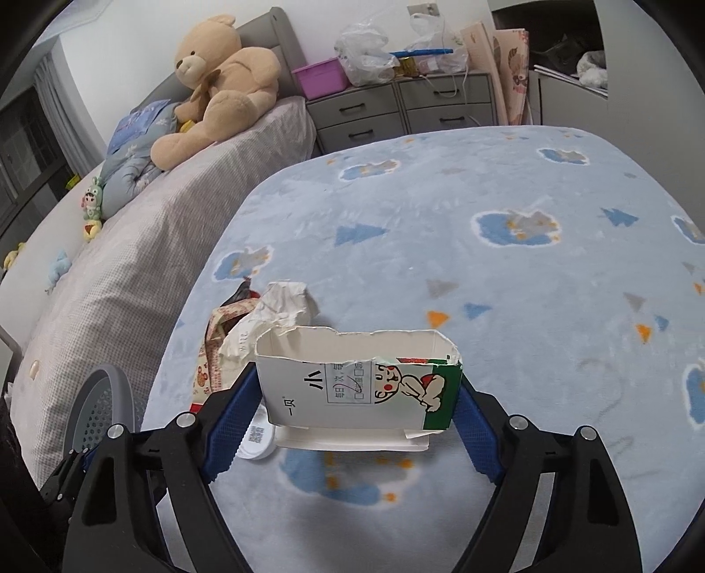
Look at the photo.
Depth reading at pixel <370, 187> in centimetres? 31.7
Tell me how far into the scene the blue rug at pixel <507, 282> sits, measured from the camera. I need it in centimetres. 17.7
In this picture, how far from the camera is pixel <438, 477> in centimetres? 11.5
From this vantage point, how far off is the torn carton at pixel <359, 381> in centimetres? 9.7
